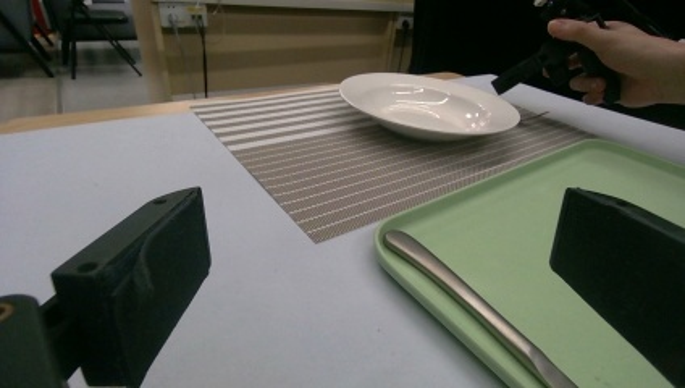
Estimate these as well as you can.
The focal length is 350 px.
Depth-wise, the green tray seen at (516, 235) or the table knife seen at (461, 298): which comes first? the table knife
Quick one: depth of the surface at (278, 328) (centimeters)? approx. 17.9 centimetres
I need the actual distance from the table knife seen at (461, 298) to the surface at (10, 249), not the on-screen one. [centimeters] approx. 26.3 centimetres
